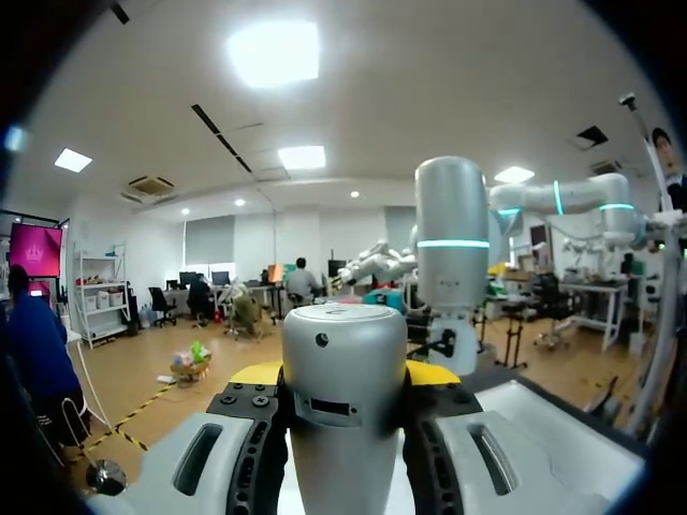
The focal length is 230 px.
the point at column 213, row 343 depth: 9.5 feet.
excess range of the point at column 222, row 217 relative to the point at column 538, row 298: 7.1 feet.
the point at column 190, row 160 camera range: 7.4 feet.
